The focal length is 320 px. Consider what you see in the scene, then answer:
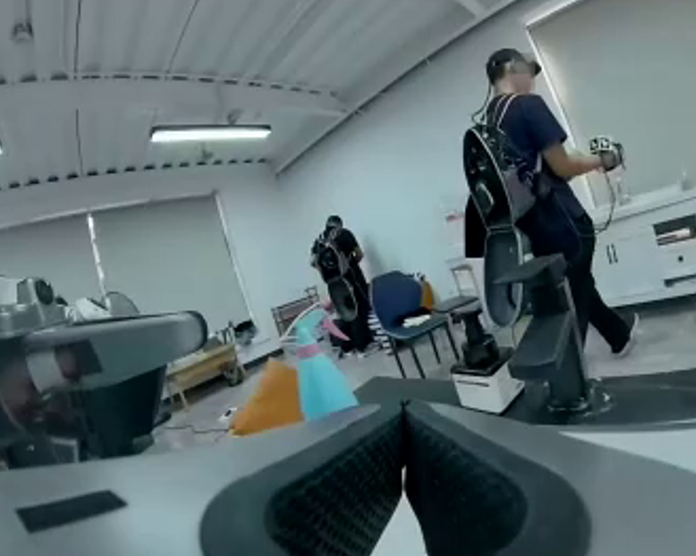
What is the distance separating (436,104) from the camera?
2.798 m

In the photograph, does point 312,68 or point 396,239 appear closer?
point 312,68

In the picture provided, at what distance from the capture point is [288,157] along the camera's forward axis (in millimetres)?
4553

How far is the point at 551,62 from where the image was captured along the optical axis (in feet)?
6.504

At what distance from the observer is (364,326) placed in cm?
349.2

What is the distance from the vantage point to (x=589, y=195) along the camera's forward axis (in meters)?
2.104

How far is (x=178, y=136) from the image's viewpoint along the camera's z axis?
8.479 ft

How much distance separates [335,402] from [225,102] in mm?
3001

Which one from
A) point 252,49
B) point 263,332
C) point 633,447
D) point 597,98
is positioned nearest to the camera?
point 633,447

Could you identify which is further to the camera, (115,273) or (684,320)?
(115,273)

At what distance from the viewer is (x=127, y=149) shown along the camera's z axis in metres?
3.180

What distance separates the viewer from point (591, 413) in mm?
289

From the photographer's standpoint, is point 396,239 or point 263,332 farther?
point 263,332

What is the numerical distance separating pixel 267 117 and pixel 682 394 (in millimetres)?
4059

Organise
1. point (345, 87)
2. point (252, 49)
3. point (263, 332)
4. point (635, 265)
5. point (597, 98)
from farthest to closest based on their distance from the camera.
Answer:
point (263, 332)
point (345, 87)
point (252, 49)
point (597, 98)
point (635, 265)

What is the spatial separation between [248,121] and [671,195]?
4.096 m

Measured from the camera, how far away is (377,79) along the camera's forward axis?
301.9cm

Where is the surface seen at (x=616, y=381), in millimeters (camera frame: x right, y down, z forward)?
(329, 141, 310)

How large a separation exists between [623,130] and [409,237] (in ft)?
7.672

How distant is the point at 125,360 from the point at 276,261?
4807 millimetres

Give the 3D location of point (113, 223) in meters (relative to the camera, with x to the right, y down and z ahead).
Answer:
(-2.991, -0.623, 3.664)

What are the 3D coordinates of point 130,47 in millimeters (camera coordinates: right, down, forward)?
(-1647, -1586, 1797)

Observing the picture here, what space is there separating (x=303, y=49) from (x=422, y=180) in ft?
5.638
